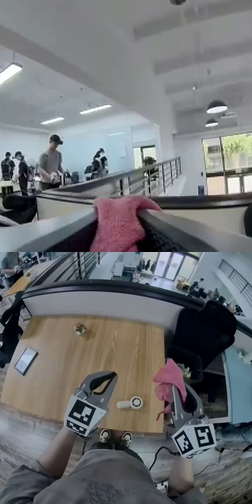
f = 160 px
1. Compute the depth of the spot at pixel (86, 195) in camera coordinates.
1002mm
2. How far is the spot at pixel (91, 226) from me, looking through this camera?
82mm
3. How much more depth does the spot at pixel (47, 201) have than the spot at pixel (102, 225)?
951mm
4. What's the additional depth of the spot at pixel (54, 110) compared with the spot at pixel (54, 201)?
5416mm
